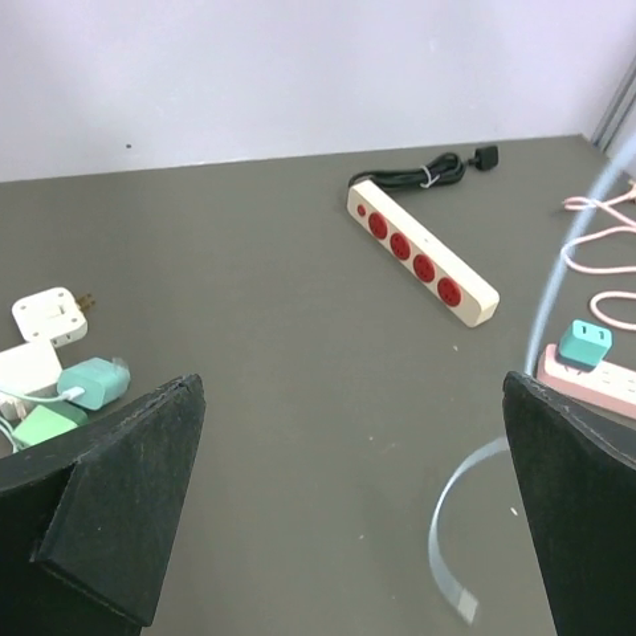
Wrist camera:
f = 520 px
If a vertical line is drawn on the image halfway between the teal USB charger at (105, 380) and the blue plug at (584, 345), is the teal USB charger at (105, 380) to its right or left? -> left
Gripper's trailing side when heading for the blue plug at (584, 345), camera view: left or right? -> left
